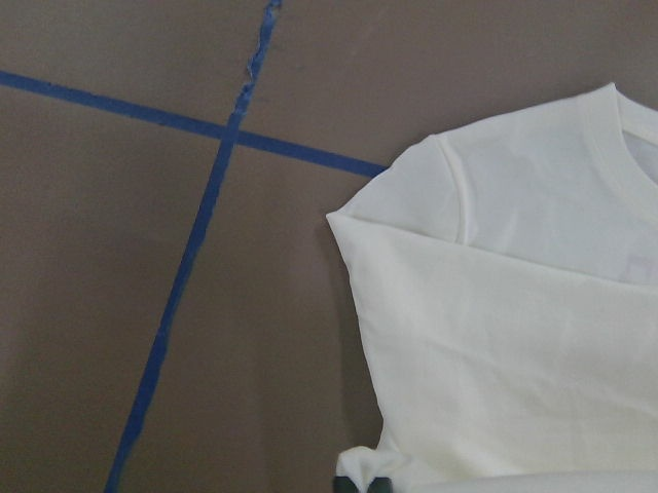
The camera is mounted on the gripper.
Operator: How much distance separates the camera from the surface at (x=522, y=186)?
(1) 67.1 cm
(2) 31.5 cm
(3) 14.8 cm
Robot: (2)
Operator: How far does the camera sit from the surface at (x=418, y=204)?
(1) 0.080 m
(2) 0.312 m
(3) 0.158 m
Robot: (2)
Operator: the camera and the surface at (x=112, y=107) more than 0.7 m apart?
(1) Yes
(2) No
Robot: (2)
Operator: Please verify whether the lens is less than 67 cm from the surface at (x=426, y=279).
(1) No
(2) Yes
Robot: (2)
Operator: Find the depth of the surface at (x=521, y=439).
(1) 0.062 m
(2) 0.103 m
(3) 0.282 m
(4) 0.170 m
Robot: (3)
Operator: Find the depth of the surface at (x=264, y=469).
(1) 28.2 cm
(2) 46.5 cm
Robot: (1)
